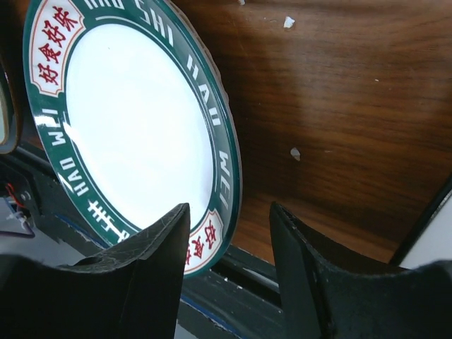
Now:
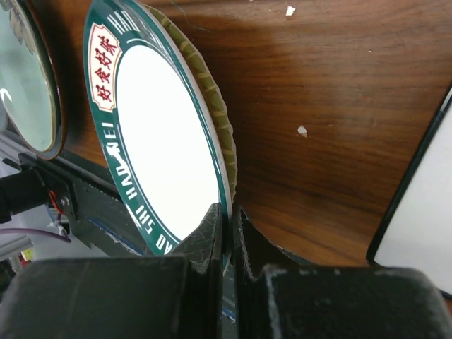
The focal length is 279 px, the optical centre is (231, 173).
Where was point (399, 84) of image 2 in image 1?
[404, 118]
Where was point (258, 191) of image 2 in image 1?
[244, 207]
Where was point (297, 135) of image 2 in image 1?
[290, 157]
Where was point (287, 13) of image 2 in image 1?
[285, 25]
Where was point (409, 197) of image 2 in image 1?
[414, 252]
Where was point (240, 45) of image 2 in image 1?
[229, 53]
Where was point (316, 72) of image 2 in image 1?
[315, 94]
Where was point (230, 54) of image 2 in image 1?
[217, 61]
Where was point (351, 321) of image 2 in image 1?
on the gripper
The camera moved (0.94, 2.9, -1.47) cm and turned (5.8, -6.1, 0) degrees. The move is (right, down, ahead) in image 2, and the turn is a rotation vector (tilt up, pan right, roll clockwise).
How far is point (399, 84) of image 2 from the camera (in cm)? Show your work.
In image 1: (404, 118)
Lens distortion: small
With the camera's turn undone = (404, 118) rotated by (-5.8, 6.1, 0) degrees = (445, 144)
Disparity in y = 144 - 84 = 60 px
Pixels from centre = 144 - 173 = -29 px
Depth = (focal length * move down - pixels from centre * move ahead) / disparity = (279 * 2.9 - (-29) * (-1.47)) / 60 = (809.1 - 42.63) / 60 = 766.47 / 60 = 12.8 cm
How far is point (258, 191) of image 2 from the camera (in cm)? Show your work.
In image 1: (244, 207)
Lens distortion: small
With the camera's turn undone = (244, 207) rotated by (-5.8, 6.1, 0) degrees = (275, 237)
Disparity in y = 237 - 191 = 46 px
Pixels from centre = 237 - 173 = 64 px
Depth = (focal length * move down - pixels from centre * move ahead) / disparity = (279 * 2.9 - 64 * (-1.47)) / 46 = (809.1 - (-94.08)) / 46 = 903.18 / 46 = 19.6 cm
